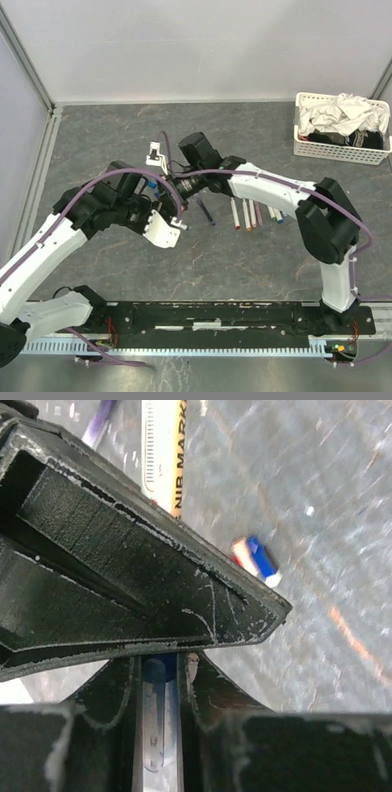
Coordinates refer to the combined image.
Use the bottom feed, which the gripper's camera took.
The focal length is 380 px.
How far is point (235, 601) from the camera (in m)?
0.103
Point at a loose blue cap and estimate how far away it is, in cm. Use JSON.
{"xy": [258, 559], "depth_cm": 29.8}
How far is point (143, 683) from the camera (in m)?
0.087
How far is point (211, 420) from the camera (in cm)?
27.5
